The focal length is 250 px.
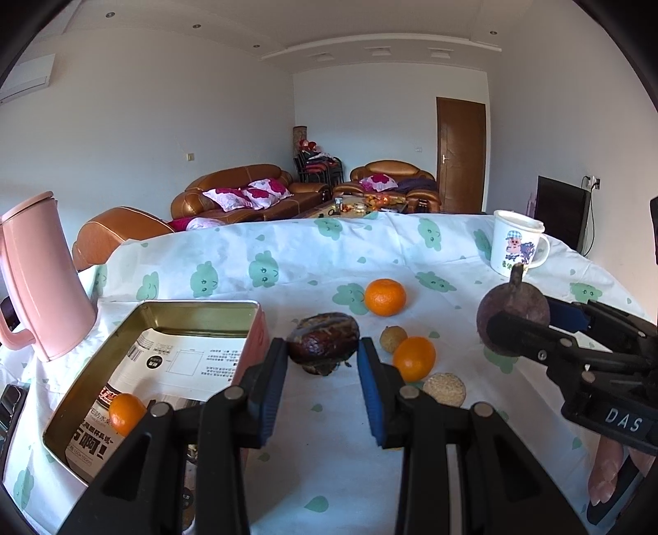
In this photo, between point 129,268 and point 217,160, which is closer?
point 129,268

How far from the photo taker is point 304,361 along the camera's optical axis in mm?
113

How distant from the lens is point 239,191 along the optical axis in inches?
94.89

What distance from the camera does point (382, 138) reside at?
11.972 feet

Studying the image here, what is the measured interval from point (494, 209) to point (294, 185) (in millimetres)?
3193

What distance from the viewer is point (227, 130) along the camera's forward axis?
2682 mm

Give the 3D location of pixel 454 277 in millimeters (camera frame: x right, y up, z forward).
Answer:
(199, 7, 342)

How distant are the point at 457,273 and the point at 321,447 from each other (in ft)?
1.06

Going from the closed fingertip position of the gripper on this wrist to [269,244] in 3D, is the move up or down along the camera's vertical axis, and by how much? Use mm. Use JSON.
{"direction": "up", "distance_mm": 91}

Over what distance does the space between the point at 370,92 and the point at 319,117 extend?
3.361 feet

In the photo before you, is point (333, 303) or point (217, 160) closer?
point (333, 303)

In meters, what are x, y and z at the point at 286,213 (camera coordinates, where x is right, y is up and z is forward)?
(-0.380, 0.724, 2.600)

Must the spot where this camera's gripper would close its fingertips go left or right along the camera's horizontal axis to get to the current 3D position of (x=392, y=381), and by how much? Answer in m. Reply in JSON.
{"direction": "right", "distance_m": 0.026}

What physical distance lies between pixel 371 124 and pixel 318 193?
67.89 inches

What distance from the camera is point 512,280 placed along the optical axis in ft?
0.36

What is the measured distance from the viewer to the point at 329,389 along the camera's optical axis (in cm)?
18.9

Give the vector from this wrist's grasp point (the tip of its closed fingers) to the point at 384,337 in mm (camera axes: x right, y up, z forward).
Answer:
(56, -15, 86)

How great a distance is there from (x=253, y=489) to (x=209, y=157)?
3.20m

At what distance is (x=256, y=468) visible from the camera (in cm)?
12.7

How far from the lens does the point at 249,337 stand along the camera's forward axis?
0.18 meters

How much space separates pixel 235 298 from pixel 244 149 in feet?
11.31

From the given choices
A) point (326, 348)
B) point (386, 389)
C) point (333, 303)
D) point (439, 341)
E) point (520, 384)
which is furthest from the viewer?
point (333, 303)

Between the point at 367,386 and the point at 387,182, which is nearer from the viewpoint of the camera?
the point at 367,386

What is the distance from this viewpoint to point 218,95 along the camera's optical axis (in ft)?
7.70

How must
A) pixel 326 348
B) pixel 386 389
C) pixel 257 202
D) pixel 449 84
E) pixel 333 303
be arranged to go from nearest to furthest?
pixel 386 389, pixel 326 348, pixel 333 303, pixel 257 202, pixel 449 84

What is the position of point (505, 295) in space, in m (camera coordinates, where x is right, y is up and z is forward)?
(0.104, -0.008, 0.115)

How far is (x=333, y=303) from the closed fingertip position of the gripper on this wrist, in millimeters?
169
